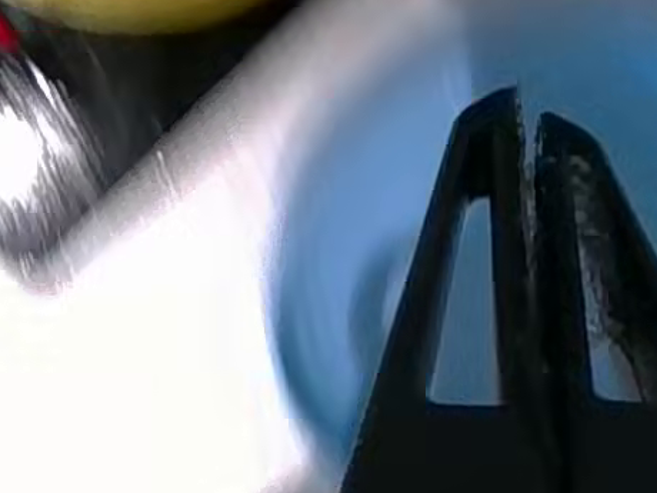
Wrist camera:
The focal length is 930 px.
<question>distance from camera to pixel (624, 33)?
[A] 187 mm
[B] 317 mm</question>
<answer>[B]</answer>
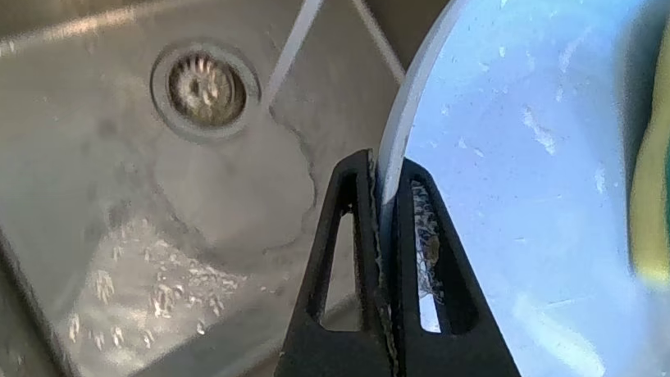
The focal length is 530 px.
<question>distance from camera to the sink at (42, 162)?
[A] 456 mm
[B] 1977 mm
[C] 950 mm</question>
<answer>[A]</answer>
